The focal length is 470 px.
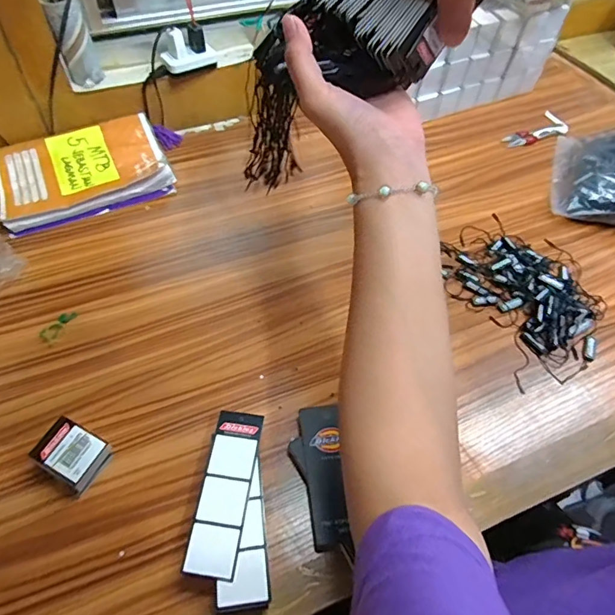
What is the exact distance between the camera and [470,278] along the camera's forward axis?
52.6cm

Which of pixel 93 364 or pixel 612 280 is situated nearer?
pixel 93 364

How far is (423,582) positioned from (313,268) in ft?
1.173

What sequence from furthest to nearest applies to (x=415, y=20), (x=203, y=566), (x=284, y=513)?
(x=284, y=513) → (x=203, y=566) → (x=415, y=20)

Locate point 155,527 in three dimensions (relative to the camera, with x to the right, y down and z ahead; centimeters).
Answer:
(-12.0, 17.3, 37.1)

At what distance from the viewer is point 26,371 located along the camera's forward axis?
44.0cm

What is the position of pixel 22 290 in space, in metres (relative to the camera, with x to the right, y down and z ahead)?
(-0.306, -0.019, 0.491)

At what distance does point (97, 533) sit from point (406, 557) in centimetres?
25.7

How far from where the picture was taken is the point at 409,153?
0.984 ft

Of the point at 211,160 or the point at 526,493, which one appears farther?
the point at 211,160

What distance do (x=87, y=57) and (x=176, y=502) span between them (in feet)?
1.822

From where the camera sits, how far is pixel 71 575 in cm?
35.1

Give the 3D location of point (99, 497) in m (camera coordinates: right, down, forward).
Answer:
(-0.169, 0.154, 0.382)

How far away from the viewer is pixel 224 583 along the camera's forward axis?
328 mm

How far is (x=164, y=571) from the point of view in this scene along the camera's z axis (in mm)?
352

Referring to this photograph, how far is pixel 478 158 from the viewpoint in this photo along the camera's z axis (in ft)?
2.181

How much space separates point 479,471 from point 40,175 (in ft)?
1.962

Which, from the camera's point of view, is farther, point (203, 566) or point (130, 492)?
point (130, 492)

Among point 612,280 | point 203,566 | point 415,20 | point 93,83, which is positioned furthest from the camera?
point 93,83

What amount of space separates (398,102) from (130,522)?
14.73 inches

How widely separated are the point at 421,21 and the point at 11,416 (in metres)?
0.449

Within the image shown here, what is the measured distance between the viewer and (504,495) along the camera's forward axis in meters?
0.399

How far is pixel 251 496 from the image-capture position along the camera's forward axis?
1.179 ft
